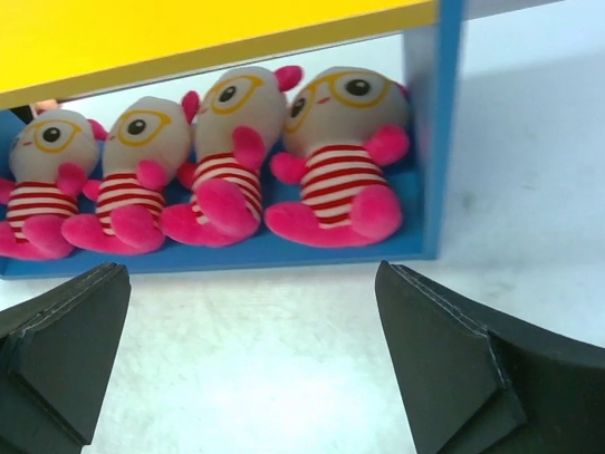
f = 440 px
<question>Does a push to the left in the image carry the peach-headed toy near (149, 141) away from or toward the plush toy near (347, 121)?
A. away from
B. toward</question>
<answer>A</answer>
<question>If the gripper were directly over the peach-headed toy near (149, 141) but should be over the plush toy near (347, 121), which way should it shift to correct the error, right or left?
A. right
B. left</question>
<answer>A</answer>
